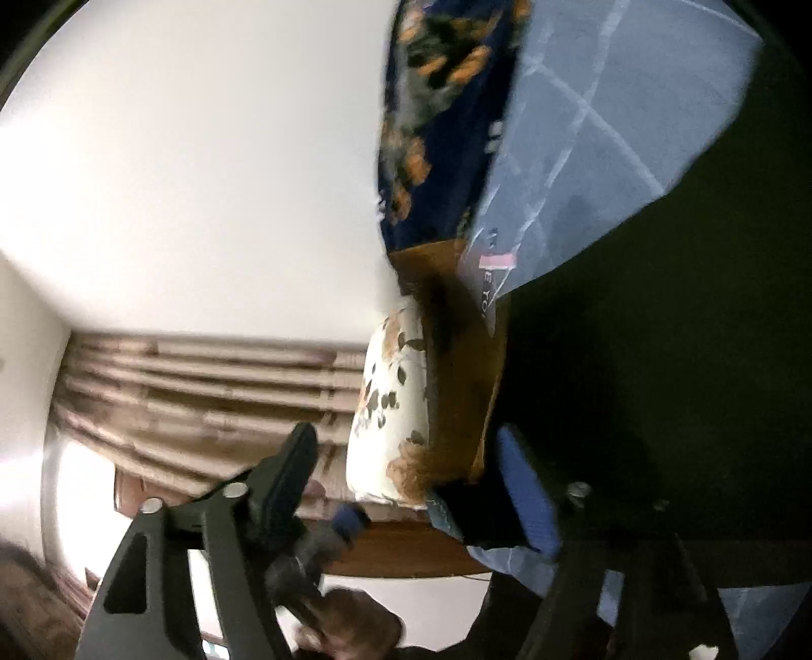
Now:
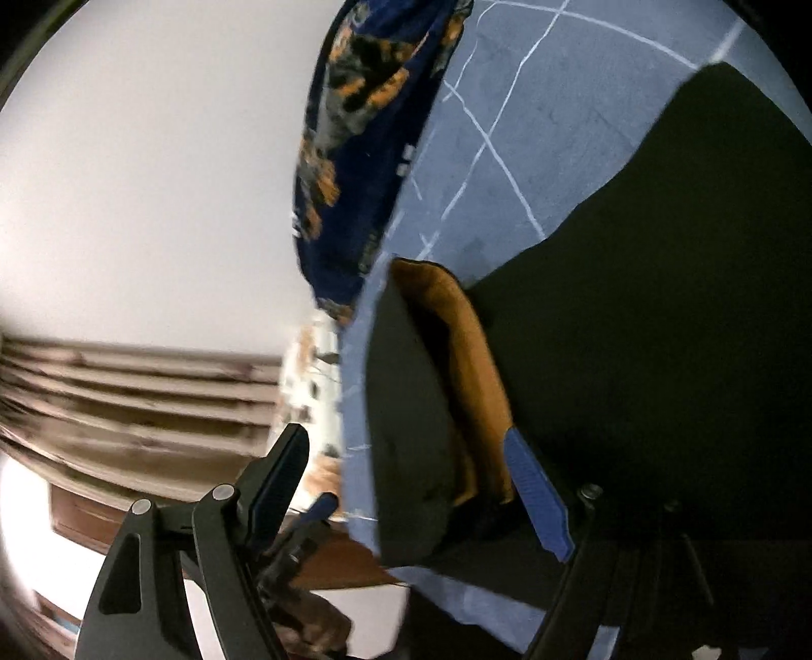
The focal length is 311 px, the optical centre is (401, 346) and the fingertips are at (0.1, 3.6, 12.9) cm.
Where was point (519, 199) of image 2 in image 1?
[632, 158]
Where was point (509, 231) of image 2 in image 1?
[626, 189]
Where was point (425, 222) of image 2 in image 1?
[527, 192]
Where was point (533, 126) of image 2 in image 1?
[634, 90]
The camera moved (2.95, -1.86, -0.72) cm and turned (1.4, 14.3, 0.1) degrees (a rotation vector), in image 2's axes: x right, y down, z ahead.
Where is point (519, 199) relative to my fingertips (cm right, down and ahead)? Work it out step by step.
Match in image 1: (632, 158)
Lens distortion: too large to triangulate
Depth by eye ≈ 14.5 cm
Right of the camera ≈ 6.3 cm
Down from the camera ≈ -7.9 cm
Offset = (right, down, depth) − fingertips = (6.3, -7.9, 14.5) − (0.1, 3.6, 12.9) = (6.2, -11.5, 1.6) cm
If I closed now, would that point be between the fingertips? no
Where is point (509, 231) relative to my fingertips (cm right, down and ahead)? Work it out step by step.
Match in image 1: (626, 189)
Lens distortion: too large to triangulate
Depth by eye ≈ 15.6 cm
Right of the camera ≈ 6.0 cm
Down from the camera ≈ -6.3 cm
Offset = (right, down, depth) − fingertips = (6.0, -6.3, 15.6) − (0.1, 3.6, 12.9) = (5.9, -9.9, 2.7) cm
If I closed now, would that point be between the fingertips? no
